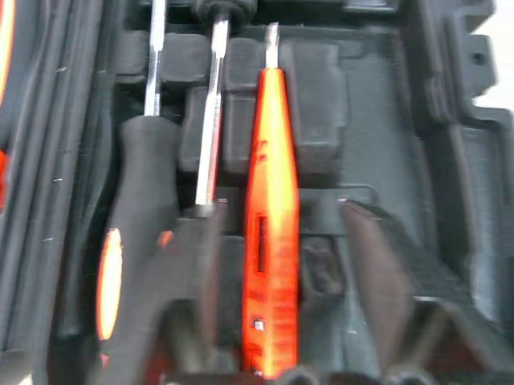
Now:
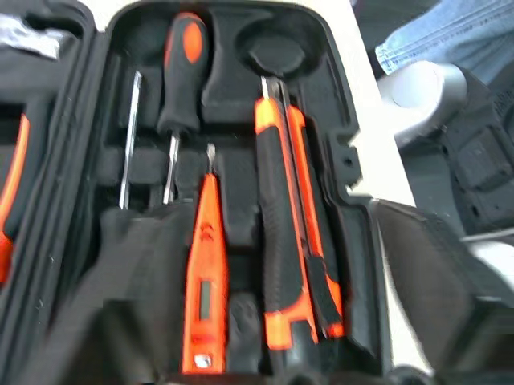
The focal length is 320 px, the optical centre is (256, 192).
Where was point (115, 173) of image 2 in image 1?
[139, 65]
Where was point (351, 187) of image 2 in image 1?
[479, 95]
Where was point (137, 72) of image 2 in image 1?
out of view
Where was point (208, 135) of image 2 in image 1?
[266, 19]
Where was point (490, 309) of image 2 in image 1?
on the gripper
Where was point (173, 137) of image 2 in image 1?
[219, 17]
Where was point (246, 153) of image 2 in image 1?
[325, 43]
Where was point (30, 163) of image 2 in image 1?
[21, 46]
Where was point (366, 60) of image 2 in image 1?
out of view
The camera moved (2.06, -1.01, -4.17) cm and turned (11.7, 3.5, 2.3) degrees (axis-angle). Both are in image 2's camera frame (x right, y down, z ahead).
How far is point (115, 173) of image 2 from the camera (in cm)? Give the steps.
In image 1: (139, 65)
Lens distortion: small
With the camera's turn undone = (139, 65) rotated by (-11.7, -3.5, -2.3) degrees = (120, 139)
Shift in y = 139 - 173 = -34 px
Pixels from centre = 139 - 192 = -53 px
Depth = (focal length * move down - pixels from centre * move ahead) / shift = (320 * (-1.01) - (-53) * (-4.17)) / (-34) = (-323.2 - 221.01) / (-34) = -544.21 / (-34) = 16.0 cm
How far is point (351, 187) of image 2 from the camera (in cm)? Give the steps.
In image 1: (479, 95)
Lens distortion: small
With the camera's turn undone = (479, 95) rotated by (-11.7, -3.5, -2.3) degrees = (440, 158)
Shift in x = 440 - 351 = 89 px
Pixels from centre = 440 - 256 = 184 px
Depth = (focal length * move right - pixels from centre * move ahead) / shift = (320 * 2.06 - 184 * (-4.17)) / 89 = (659.2 - (-767.28)) / 89 = 1426.48 / 89 = 16.0 cm
